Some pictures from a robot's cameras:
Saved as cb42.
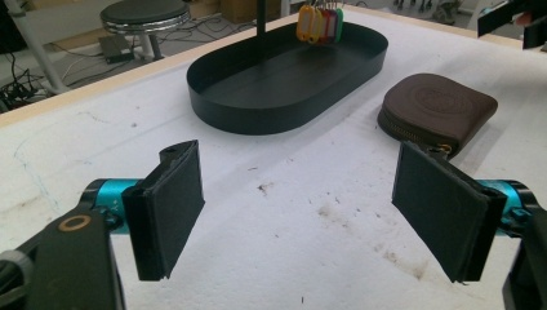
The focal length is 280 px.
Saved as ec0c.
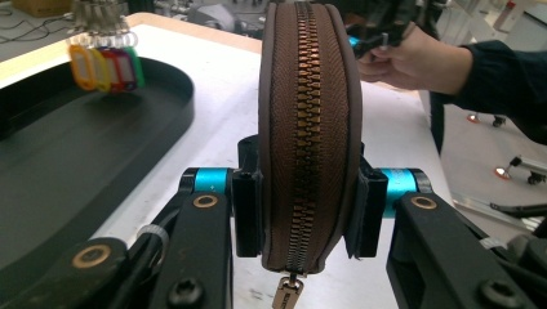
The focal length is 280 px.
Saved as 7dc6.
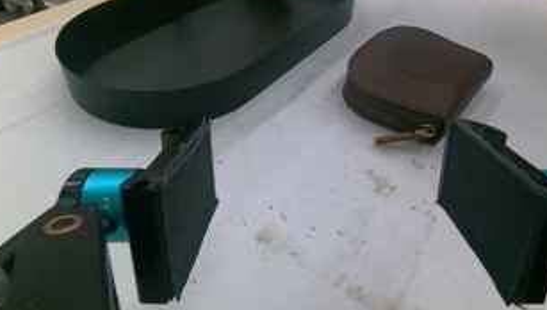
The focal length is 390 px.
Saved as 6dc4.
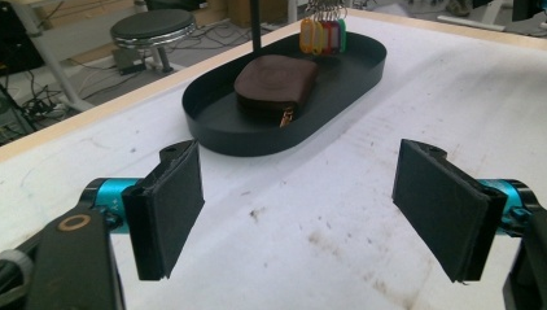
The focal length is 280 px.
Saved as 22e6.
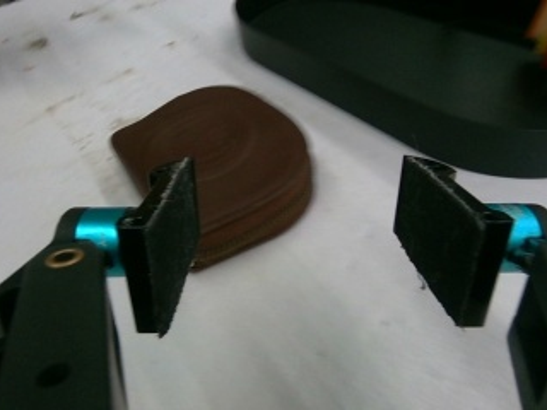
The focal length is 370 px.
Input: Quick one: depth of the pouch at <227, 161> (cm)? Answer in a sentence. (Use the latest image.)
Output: The range from the camera to the pouch at <227, 161> is 17.6 cm.
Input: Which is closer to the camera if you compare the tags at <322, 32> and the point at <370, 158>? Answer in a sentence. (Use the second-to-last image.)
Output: For the tags at <322, 32> versus the point at <370, 158>, closer to the camera is the point at <370, 158>.
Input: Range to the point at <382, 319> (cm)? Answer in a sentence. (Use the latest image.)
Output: The range from the camera to the point at <382, 319> is 14.4 cm.
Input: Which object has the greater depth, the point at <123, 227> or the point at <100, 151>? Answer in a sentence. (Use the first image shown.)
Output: Ranking the point at <123, 227> and the point at <100, 151> by depth, the farther comes out as the point at <100, 151>.
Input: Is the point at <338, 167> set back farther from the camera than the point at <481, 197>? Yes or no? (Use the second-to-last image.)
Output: Yes
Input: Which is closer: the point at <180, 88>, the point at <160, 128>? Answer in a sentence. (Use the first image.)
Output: Between the point at <180, 88> and the point at <160, 128>, the one more in the foreground is the point at <160, 128>.
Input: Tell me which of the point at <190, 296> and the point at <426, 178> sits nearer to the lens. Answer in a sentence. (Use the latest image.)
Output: Looking at the point at <190, 296> and the point at <426, 178>, what sits nearer the lens is the point at <426, 178>.
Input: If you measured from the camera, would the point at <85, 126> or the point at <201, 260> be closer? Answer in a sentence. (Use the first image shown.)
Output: Between the point at <85, 126> and the point at <201, 260>, the one closer to the camera is the point at <201, 260>.
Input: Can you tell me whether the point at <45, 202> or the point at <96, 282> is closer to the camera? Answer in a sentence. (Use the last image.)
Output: Looking at the point at <45, 202> and the point at <96, 282>, what sits nearer the lens is the point at <96, 282>.
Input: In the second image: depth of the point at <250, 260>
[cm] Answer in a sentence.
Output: Looking through the camera, the point at <250, 260> is about 19.9 cm away.
